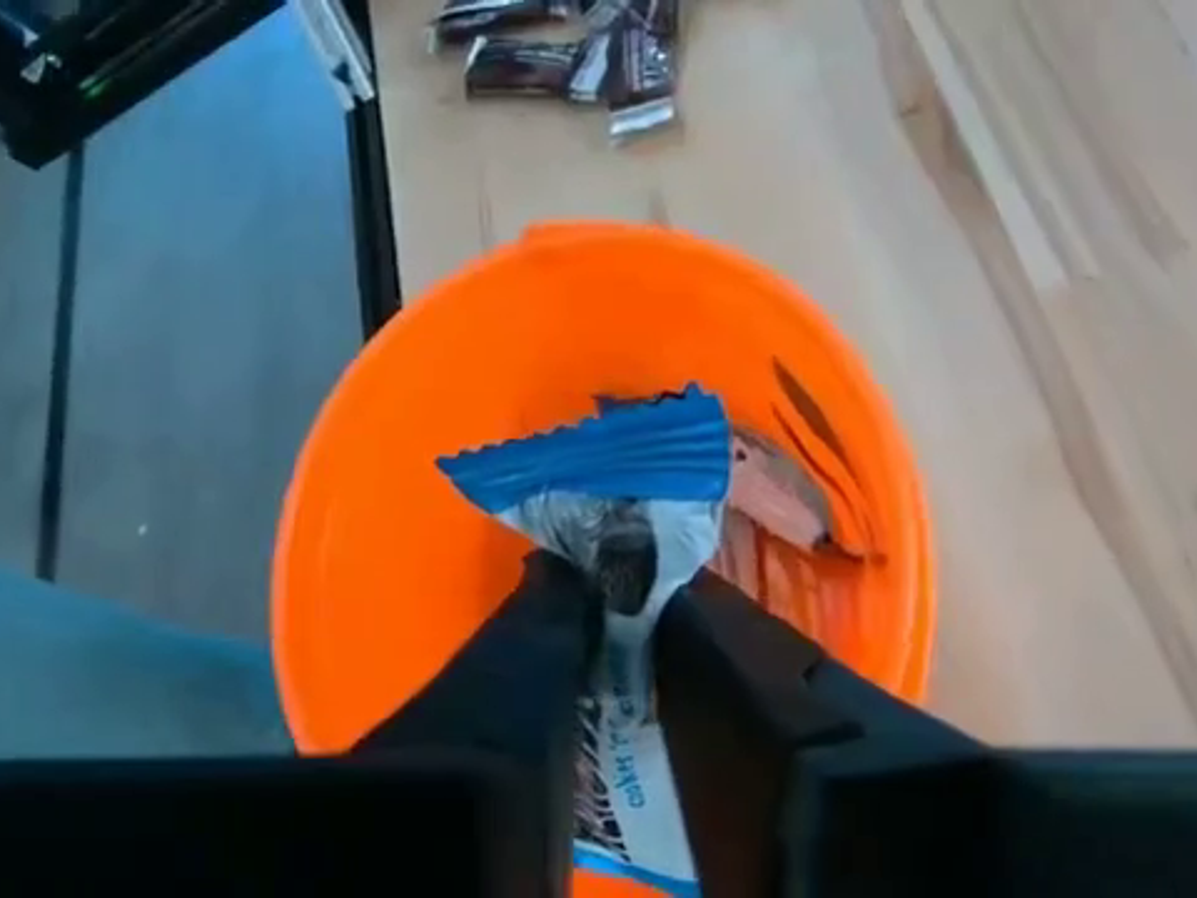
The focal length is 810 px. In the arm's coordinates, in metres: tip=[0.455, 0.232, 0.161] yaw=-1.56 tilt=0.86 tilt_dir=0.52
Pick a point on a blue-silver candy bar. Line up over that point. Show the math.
Blue-silver candy bar: pixel (604, 480)
Going straight down, the gripper lands at: (624, 589)
Error right in the image ≈ 0.004 m
Error up in the image ≈ 0.011 m
Image right, in the arm's axes = (cos(yaw), sin(yaw)) = (cos(-1.56), sin(-1.56)) = (0.011, -1.000)
Image up, in the arm's axes = (-sin(yaw), cos(yaw)) = (1.000, 0.011)
Move = error right · image right + error up · image up = 0.004 · (0.011, -1.000) + 0.011 · (1.000, 0.011) = (0.011, -0.004) m
Goal = tip + move = (0.455, 0.232) + (0.011, -0.004) = (0.466, 0.228) m
Length of the move = √(0.011² + (-0.004)²) = 0.012 m
Lined up before the move (within 0.02 m)? 0.012 < 0.02, so yes
